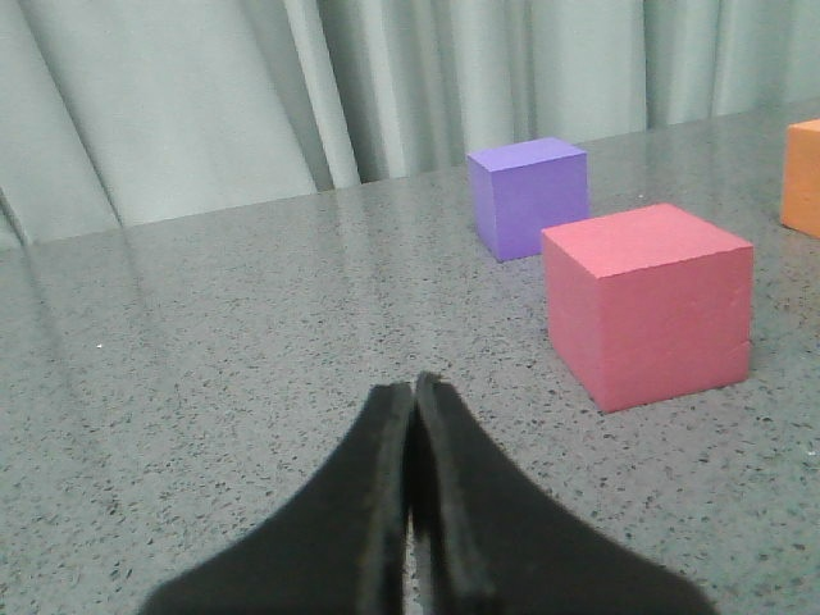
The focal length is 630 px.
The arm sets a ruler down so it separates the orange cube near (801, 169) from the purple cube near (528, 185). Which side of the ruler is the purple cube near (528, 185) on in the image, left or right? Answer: Left
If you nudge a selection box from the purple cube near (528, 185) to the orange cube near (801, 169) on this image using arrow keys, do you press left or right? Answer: Right
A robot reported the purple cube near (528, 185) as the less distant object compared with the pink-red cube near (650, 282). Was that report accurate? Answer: No
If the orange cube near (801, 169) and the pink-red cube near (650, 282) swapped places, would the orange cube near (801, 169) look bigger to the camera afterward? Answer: Yes
